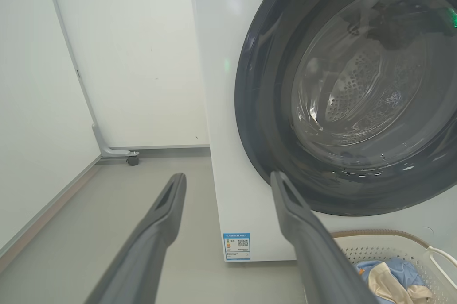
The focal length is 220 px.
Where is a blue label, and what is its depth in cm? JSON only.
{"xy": [236, 247], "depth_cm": 52.8}
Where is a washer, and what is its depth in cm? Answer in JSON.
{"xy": [215, 117], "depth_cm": 36.6}
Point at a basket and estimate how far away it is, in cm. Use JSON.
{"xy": [383, 251], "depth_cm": 45.5}
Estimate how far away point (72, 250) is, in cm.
65.3
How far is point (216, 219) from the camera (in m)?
0.708
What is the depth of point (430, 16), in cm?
28.1
